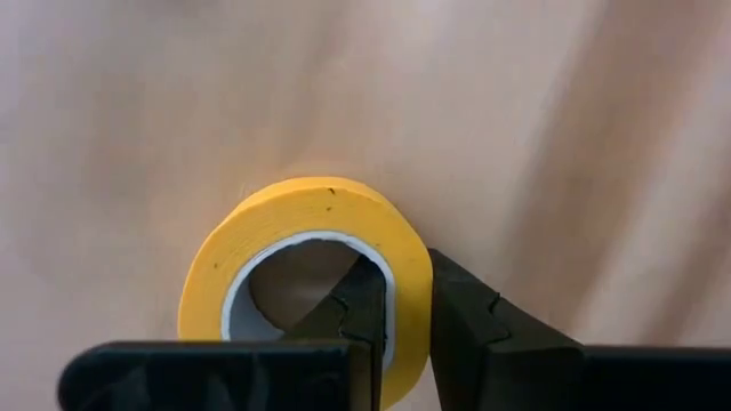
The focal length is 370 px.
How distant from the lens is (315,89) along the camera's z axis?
102 mm

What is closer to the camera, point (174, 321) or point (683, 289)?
point (174, 321)

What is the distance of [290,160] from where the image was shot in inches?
4.12

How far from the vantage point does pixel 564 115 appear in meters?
0.115

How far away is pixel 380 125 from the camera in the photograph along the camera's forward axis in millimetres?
107

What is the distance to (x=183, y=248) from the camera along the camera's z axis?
105 mm

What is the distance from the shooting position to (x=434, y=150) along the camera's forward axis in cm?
11.0

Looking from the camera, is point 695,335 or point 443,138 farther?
point 695,335

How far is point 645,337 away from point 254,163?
15.2 centimetres

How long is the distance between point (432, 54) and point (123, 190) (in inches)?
3.67

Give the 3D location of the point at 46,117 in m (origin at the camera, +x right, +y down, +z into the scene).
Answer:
(-0.082, -0.024, 0.093)

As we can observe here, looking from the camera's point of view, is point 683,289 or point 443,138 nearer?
point 443,138

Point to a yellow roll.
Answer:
(305, 274)

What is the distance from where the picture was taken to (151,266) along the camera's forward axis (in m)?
0.104

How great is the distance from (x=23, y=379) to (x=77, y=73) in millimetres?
87

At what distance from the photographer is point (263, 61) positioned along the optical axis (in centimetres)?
9.9

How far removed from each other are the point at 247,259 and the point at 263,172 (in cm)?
3.0

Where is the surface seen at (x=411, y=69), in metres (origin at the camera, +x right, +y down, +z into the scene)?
(0.012, -0.040, 0.105)
